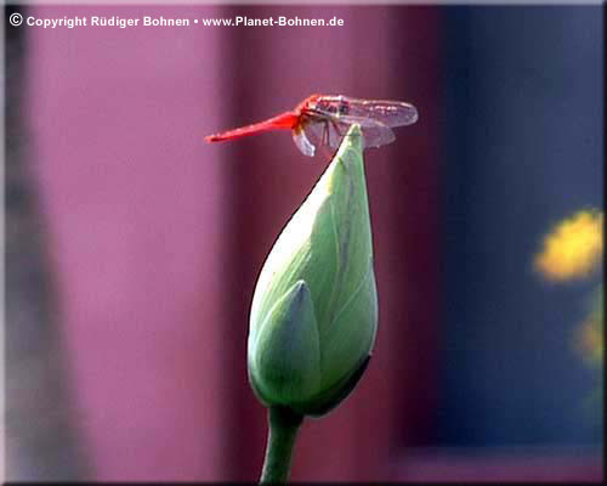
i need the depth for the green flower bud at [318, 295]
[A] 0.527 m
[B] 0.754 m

A

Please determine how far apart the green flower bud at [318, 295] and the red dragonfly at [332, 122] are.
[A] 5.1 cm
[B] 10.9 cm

A

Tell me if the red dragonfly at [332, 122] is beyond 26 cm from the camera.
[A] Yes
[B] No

A

